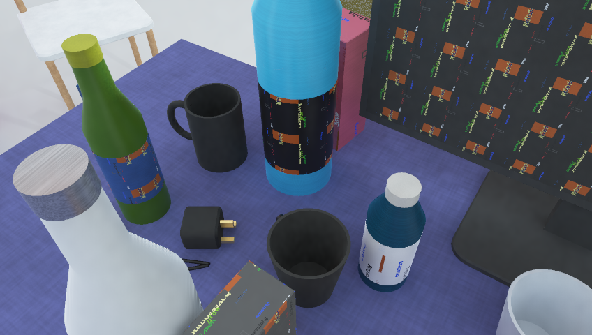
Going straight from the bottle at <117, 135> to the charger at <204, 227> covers 135 millimeters.
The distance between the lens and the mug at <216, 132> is 540 millimeters.
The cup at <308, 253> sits 484 millimeters from the camera.
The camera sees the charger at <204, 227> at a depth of 487 millimeters.
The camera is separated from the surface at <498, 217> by 524 millimeters.
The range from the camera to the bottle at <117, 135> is 435 millimeters.
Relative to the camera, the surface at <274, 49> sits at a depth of 414 millimeters.
